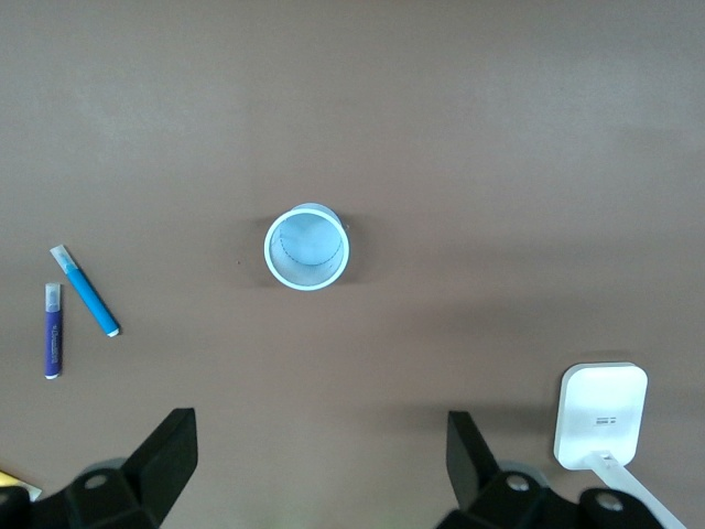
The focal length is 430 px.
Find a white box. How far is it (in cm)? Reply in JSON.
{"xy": [599, 416], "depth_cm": 61.3}
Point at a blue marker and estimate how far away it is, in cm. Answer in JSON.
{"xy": [85, 291], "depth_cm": 54.5}
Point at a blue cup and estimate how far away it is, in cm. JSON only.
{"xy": [308, 247], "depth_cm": 55.2}
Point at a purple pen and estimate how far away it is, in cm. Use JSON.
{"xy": [52, 332], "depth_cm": 55.3}
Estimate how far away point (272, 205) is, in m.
0.540
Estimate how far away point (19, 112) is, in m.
0.501
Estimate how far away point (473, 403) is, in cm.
61.7
